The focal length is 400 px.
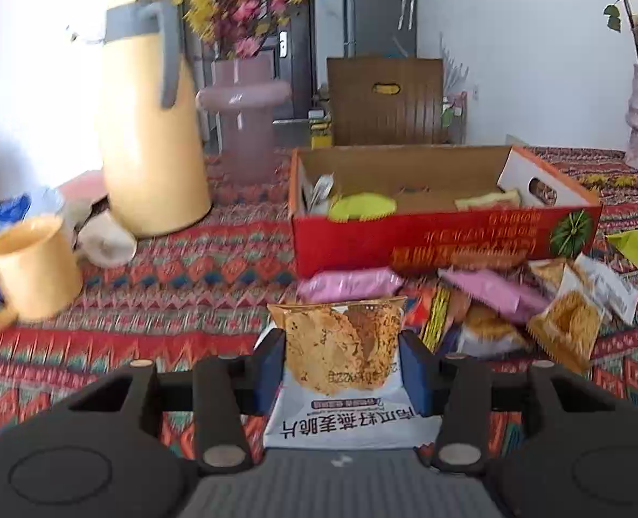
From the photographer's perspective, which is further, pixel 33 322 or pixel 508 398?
pixel 33 322

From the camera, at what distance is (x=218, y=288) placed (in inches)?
14.67

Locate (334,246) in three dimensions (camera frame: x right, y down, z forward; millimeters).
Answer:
(14, -11, 350)

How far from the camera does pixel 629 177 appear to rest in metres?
0.58

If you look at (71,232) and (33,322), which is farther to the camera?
(71,232)

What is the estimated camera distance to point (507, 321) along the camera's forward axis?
268 millimetres

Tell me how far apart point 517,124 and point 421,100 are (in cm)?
56.8

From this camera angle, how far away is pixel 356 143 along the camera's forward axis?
1296 millimetres

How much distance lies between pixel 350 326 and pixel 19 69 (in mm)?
3440

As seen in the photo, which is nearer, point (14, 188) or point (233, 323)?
point (233, 323)

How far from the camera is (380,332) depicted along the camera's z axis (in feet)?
0.47

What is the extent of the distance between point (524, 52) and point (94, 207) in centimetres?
161.3

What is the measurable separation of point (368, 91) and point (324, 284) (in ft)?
3.63

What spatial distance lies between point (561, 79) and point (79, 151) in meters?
3.03

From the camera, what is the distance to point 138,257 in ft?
1.42

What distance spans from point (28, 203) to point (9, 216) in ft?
0.11

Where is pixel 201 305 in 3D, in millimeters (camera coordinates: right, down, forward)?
(-105, 42, 349)

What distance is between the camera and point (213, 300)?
355 mm

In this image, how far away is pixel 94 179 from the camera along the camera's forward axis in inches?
27.13

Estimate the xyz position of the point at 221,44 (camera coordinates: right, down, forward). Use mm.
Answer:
(-145, -307, 514)

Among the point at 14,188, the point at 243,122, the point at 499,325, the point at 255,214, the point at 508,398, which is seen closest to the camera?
the point at 508,398

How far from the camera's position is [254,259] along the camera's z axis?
16.42 inches

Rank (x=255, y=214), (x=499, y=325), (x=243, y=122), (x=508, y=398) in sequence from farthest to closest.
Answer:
(x=243, y=122) > (x=255, y=214) > (x=499, y=325) > (x=508, y=398)
